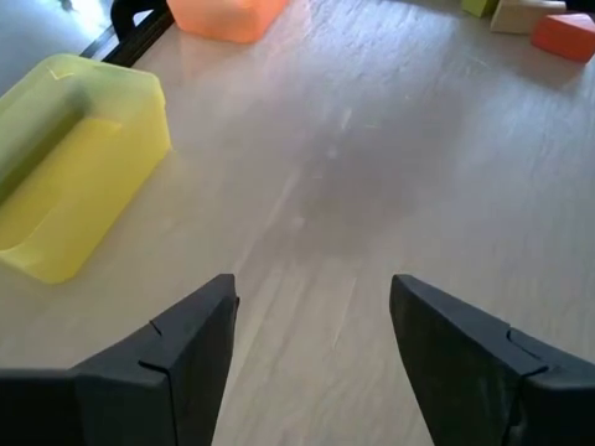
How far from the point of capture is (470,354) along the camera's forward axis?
0.071 metres

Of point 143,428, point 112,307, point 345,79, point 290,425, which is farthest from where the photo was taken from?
point 345,79

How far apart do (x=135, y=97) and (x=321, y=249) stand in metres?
0.213

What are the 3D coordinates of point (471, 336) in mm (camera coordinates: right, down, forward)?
(30, 20, 72)

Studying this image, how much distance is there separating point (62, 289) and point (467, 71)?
0.428 metres

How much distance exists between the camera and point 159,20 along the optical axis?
47.2 cm

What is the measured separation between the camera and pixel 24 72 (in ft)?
6.090

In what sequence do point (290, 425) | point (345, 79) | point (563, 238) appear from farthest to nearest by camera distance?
1. point (345, 79)
2. point (563, 238)
3. point (290, 425)

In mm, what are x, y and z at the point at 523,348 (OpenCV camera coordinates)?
(37, 21, 68)

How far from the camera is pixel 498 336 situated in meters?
0.072

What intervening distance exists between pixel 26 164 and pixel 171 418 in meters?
0.380

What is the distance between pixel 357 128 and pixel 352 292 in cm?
16.6

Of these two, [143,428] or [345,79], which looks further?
[345,79]

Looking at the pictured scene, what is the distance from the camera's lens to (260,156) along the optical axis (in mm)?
363

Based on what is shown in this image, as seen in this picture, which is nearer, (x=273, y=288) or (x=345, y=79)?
(x=273, y=288)

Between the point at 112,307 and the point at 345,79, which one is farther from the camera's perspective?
the point at 345,79

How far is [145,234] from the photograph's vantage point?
1.044 ft

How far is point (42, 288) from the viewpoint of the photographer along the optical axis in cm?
29.3

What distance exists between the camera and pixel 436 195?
33.6 cm

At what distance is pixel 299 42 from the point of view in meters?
0.459

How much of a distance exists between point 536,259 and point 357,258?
0.128 m

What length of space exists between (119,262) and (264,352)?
0.445 feet

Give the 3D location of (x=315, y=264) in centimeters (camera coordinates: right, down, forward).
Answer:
(1.3, 3.1, 30.2)
